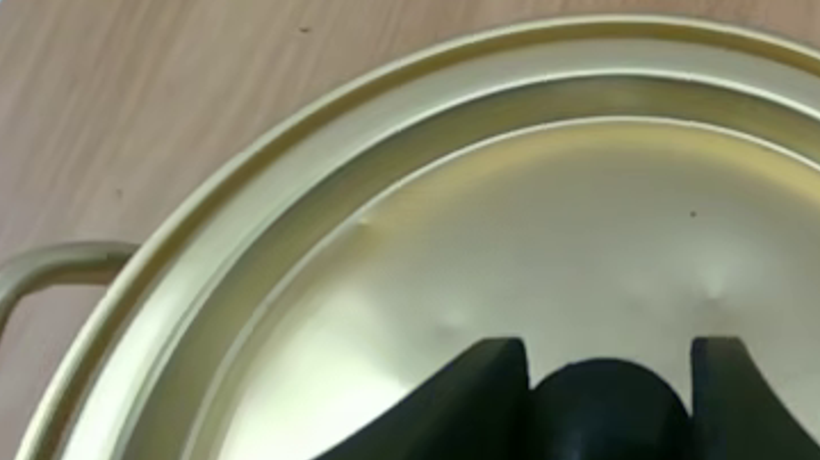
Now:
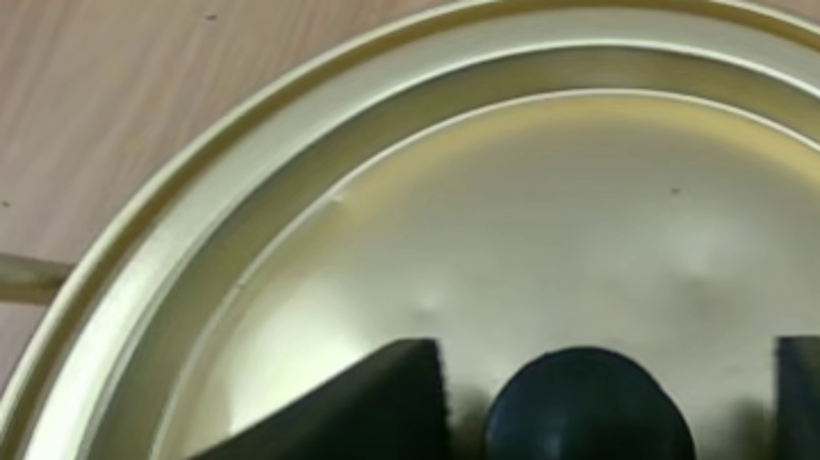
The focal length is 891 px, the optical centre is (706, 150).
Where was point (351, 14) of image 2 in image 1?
[431, 31]
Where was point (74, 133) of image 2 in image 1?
[181, 131]
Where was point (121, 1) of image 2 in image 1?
[225, 12]
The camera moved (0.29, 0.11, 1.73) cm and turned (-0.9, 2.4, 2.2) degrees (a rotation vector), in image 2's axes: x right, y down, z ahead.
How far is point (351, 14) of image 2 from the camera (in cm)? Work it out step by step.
Match in image 1: (431, 31)
Lens distortion: small
Without the rotation = (431, 31) rotated by (0.9, -2.4, -2.2) degrees = (384, 26)
Parallax in x = 384 - 351 = 33 px
Pixels from centre = 384 - 706 = -322 px
Depth = (focal length · move right - pixels from centre · move ahead) / parallax = (891 · 0.29 - (-322) · 1.73) / 33 = (258.39 - (-557.06)) / 33 = 815.45 / 33 = 24.7 cm
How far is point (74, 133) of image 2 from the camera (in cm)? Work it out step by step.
Match in image 1: (181, 131)
Lens distortion: too large to triangulate
Depth ≈ 22.2 cm
